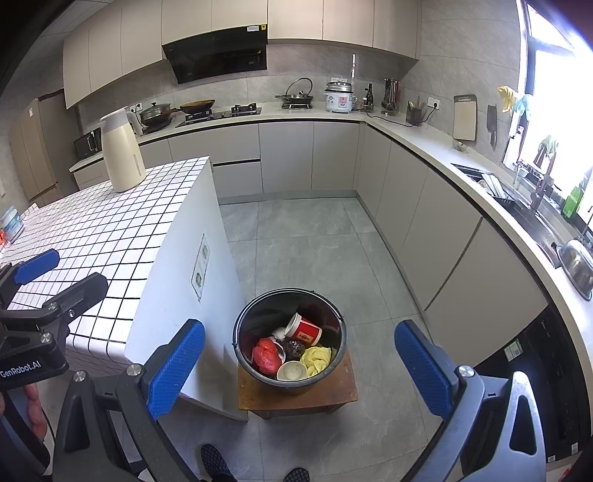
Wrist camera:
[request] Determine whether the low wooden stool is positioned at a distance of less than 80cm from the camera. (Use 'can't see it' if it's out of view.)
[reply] yep
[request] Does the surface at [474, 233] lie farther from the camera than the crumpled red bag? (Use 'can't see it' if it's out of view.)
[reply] yep
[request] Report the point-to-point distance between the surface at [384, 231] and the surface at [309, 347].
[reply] approximately 127.8cm
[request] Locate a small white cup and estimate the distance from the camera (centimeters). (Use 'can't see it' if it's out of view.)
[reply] [292, 371], 49.2cm
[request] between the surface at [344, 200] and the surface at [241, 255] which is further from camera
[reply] the surface at [344, 200]
